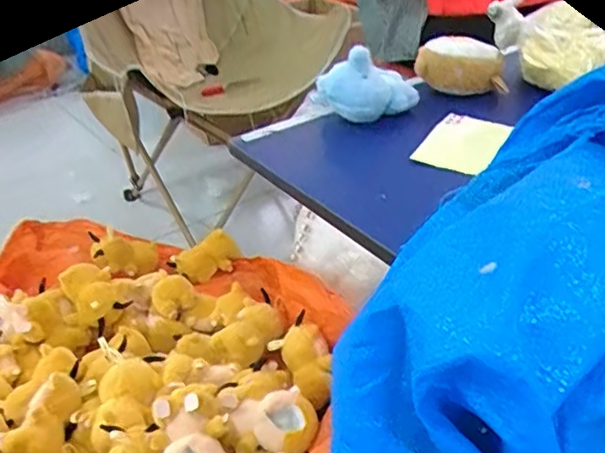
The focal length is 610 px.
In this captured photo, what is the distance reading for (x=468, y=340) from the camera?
277 mm

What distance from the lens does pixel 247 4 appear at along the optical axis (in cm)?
162.1

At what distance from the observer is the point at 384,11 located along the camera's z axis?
1.609 m

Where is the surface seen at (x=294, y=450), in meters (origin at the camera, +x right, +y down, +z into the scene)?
(-0.011, 0.308, 0.837)

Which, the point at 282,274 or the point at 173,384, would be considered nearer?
the point at 173,384

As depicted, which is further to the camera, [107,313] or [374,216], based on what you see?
[107,313]

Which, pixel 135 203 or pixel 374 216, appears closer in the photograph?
pixel 374 216

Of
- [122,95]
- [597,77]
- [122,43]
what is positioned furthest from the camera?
[122,43]

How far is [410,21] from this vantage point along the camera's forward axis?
61.44 inches

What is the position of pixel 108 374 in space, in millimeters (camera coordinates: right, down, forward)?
(-296, 226, 930)

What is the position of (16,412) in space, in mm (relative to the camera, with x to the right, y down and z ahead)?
(-435, 283, 927)

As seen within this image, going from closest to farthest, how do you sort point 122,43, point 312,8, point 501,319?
point 501,319, point 122,43, point 312,8

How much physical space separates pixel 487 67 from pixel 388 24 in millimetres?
965

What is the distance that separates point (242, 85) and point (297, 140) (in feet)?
2.813

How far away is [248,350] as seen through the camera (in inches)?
41.09

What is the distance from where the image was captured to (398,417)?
361 mm

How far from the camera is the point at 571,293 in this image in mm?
283

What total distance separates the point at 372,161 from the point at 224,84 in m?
0.834

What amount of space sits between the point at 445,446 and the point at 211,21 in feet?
5.026

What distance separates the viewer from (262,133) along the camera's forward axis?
717 mm

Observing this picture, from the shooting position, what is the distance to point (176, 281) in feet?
3.756

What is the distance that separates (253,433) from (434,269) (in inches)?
22.74

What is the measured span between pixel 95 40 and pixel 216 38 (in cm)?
31.7
